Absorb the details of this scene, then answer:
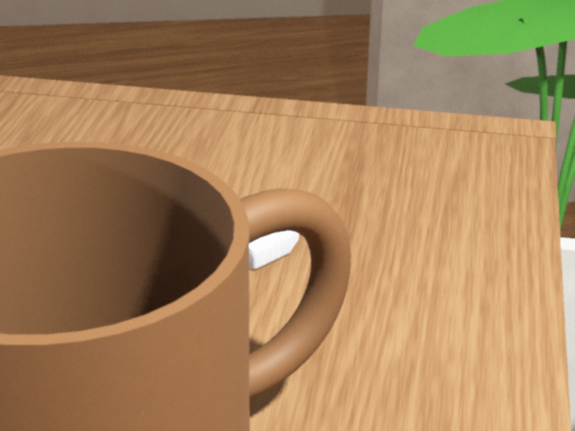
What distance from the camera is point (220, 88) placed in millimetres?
3209

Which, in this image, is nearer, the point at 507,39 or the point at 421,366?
the point at 421,366

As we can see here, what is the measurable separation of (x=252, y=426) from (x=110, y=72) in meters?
3.05

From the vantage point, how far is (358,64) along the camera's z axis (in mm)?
3358

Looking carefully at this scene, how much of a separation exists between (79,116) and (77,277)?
17.8cm

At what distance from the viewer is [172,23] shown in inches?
141.42

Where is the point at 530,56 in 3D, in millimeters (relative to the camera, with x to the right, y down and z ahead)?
(497, -326, 2486)

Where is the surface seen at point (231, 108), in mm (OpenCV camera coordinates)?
(-22, -41, 466)

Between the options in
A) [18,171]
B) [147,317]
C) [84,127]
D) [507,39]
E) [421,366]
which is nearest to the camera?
[147,317]

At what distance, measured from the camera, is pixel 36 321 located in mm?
295

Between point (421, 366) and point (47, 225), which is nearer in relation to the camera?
point (47, 225)

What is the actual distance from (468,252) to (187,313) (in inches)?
6.92

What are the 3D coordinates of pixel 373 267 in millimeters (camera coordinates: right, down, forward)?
(26, 16, 373)

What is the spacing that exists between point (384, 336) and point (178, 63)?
3055 millimetres

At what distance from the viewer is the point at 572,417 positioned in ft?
1.61

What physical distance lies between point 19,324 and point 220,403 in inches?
2.88

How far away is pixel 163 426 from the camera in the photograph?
230mm

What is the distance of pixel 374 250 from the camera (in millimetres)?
381

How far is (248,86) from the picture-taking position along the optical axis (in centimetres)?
322.1

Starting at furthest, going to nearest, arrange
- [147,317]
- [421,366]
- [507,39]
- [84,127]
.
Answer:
1. [507,39]
2. [84,127]
3. [421,366]
4. [147,317]

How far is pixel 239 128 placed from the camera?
45.2cm

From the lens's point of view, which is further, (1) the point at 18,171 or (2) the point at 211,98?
(2) the point at 211,98

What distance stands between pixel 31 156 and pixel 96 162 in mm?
14
